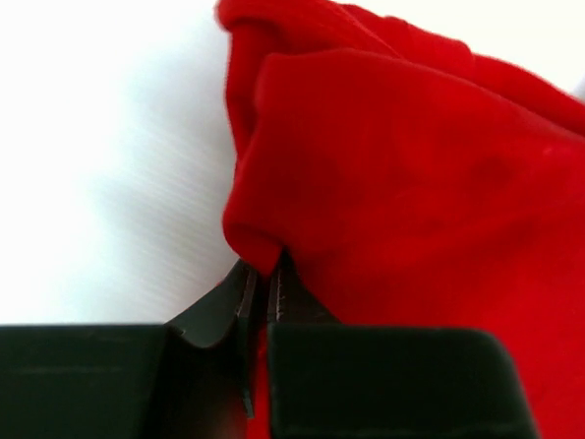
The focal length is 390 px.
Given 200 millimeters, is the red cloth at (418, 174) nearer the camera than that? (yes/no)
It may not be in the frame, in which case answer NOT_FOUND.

yes

